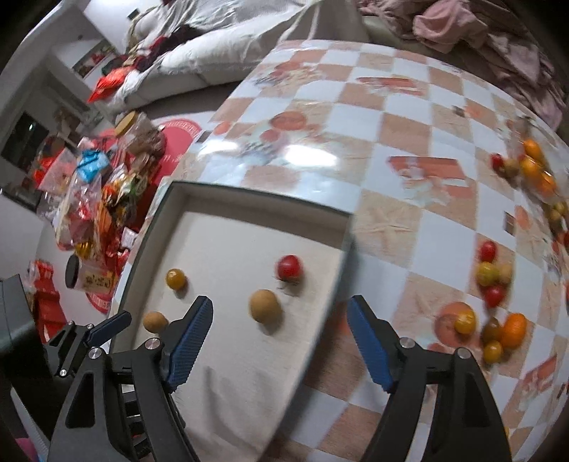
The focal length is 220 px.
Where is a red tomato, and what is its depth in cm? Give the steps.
Pixel: (289, 268)
Opposite edges: (289, 254), (289, 281)
Span in the image = 281 - 254 = 27 px
Real span: about 2.2 cm
Depth = focal length * real span / span in the image = 220 * 2.2 / 27 = 17.9 cm
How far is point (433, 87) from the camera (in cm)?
21.5
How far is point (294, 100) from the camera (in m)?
0.272
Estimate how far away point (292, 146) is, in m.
0.242
